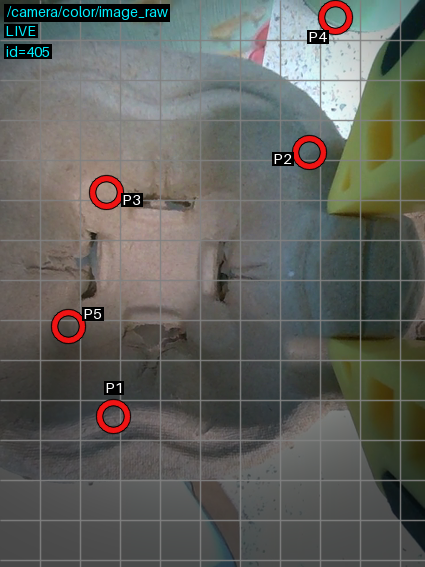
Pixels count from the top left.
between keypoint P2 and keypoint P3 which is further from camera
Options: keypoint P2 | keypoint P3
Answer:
keypoint P3
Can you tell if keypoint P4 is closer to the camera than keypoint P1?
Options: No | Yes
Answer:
No
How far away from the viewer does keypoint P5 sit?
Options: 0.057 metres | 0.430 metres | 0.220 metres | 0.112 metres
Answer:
0.112 metres
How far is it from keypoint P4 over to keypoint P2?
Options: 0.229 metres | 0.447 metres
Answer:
0.229 metres
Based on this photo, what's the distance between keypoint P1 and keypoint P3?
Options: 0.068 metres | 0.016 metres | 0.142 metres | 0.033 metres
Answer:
0.068 metres
